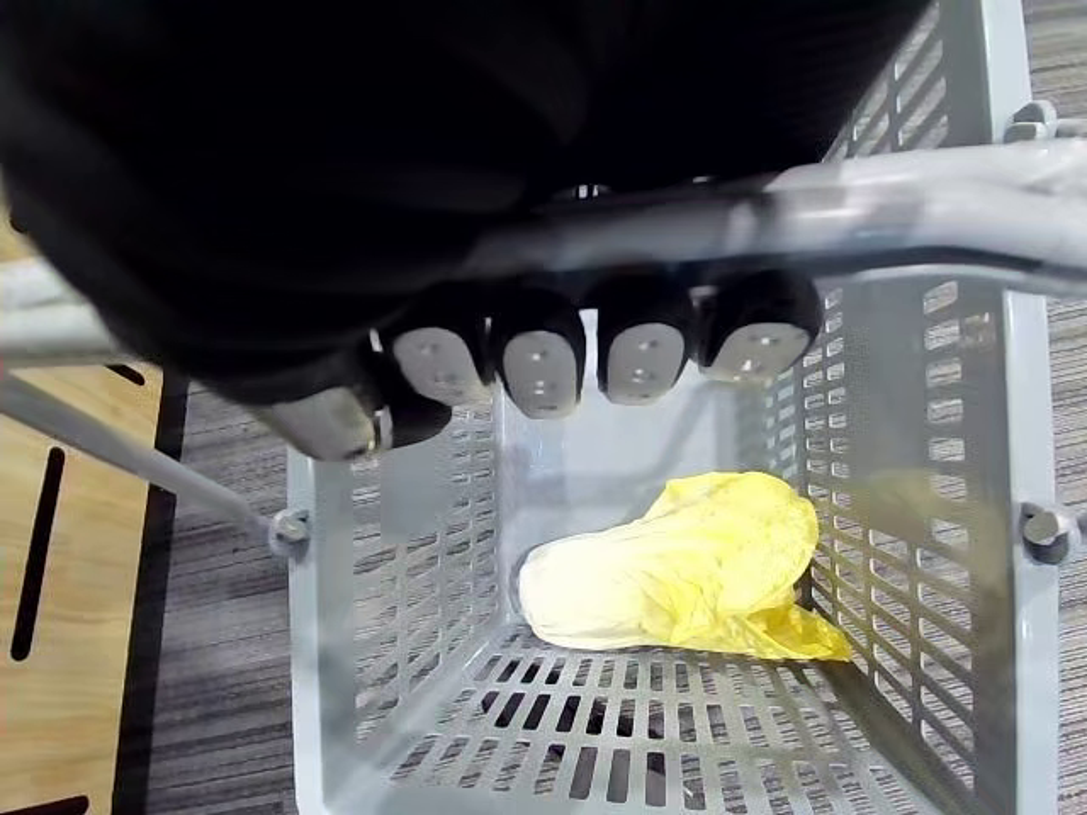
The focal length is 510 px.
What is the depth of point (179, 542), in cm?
73.7
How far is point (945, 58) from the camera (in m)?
0.148
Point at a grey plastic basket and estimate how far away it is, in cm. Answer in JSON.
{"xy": [907, 425], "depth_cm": 18.7}
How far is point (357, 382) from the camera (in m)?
0.085
